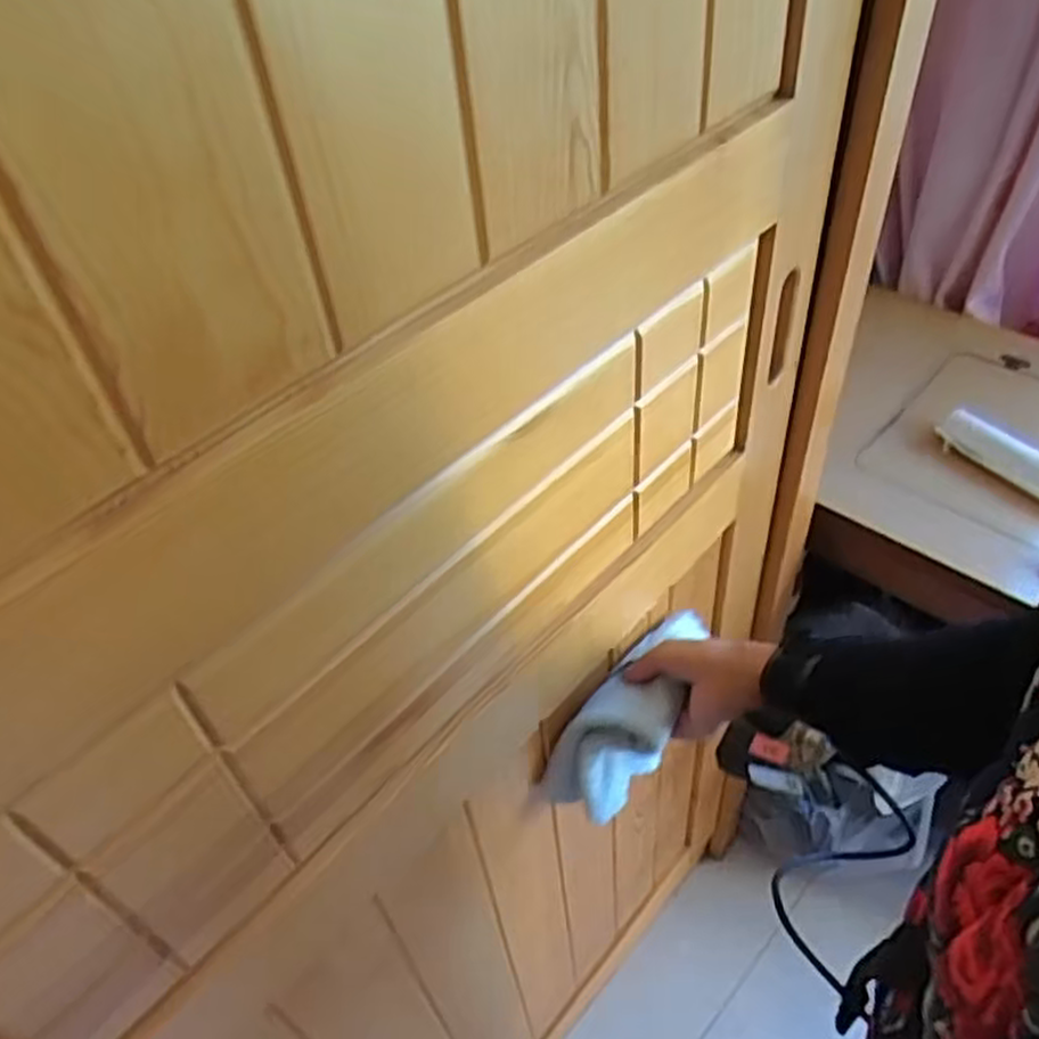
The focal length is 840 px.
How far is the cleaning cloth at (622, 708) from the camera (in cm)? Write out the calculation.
Edges: (702, 618), (548, 804)
Real size ≈ 19.5 cm
Apparent size = sqrt((702 - 548)^2 + (804 - 618)^2) = 241 px
Distance = focal length * real size / apparent size = 840 * 19.5 / 241 = 68.0 cm
